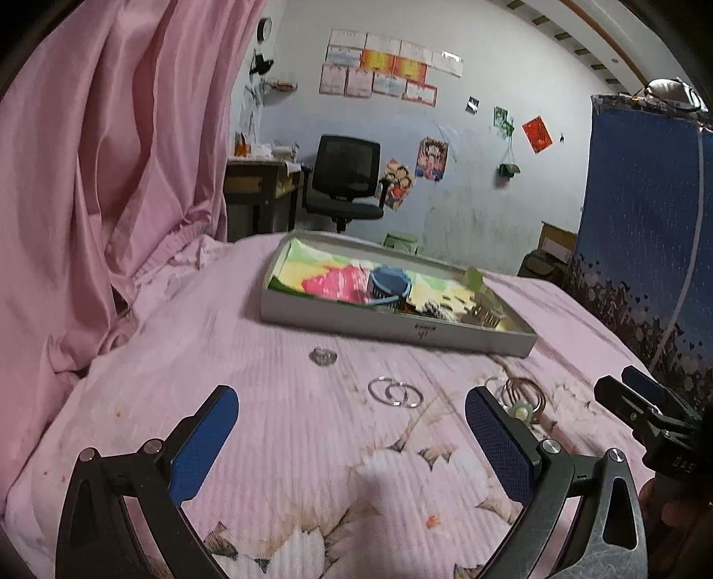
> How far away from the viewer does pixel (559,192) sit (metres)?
About 2.07 metres
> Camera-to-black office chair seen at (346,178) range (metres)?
About 1.78 metres
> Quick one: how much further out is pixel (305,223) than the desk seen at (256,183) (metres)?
About 1.19 metres
